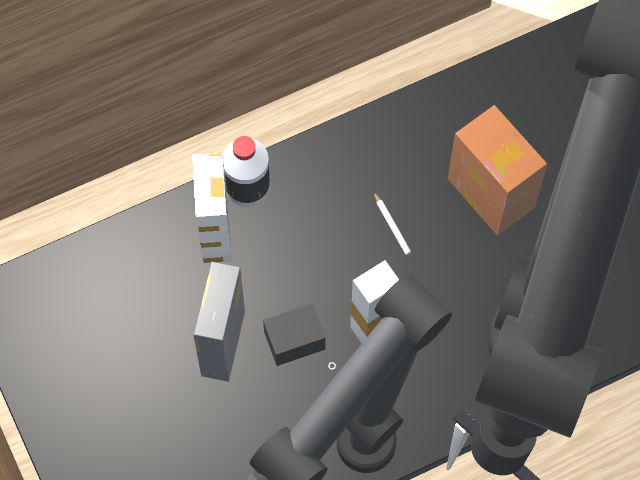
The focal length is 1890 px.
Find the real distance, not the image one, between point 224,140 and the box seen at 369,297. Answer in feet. 3 feet
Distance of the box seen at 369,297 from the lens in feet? 8 feet
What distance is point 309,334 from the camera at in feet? 8 feet
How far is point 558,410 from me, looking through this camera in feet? 6 feet
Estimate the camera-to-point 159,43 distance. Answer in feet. 10 feet
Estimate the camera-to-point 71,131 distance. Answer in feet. 10 feet
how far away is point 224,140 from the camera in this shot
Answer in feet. 11 feet
